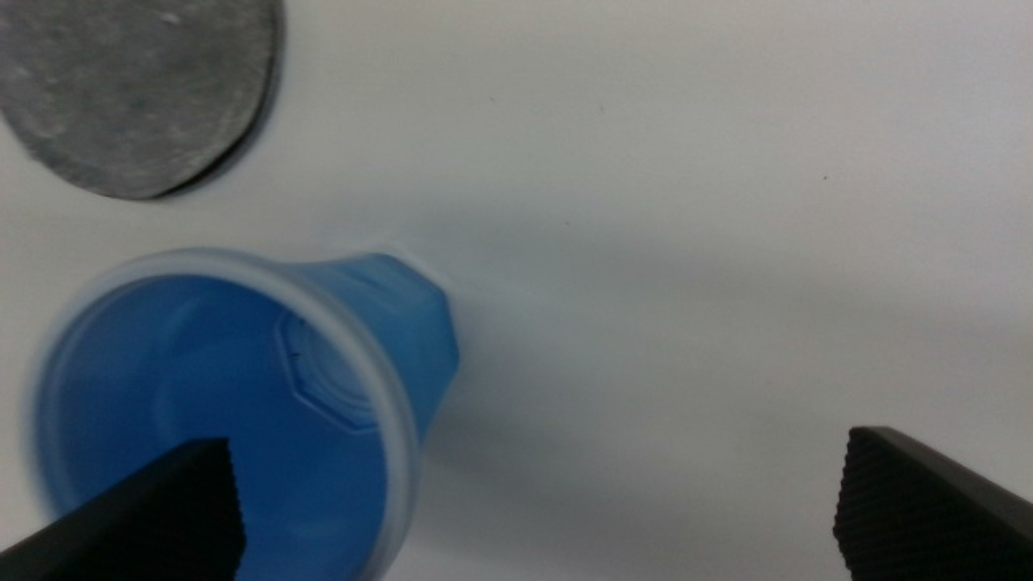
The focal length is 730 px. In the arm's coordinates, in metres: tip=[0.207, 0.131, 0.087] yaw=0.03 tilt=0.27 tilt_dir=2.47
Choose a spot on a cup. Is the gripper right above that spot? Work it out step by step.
Cup: at (217, 344)
Where the gripper would land: (600, 364)
Error right in the image ≈ -0.089 m
Error up in the image ≈ 0.008 m
Image right, in the arm's axes = (cos(yaw), sin(yaw)) = (cos(0.03), sin(0.03)) = (1.000, 0.030)
Image up, in the arm's axes = (-sin(yaw), cos(yaw)) = (-0.030, 1.000)
Move = error right * image right + error up * image up = -0.089 * (1.000, 0.030) + 0.008 * (-0.030, 1.000) = (-0.089, 0.005) m
Goal = tip + move = (0.207, 0.131) + (-0.089, 0.005) = (0.118, 0.136) m
Length of the move = sqrt((-0.089)^2 + 0.005^2) = 0.089 m
Lined up (within 0.02 m)? 0.089 >= 0.02, so no
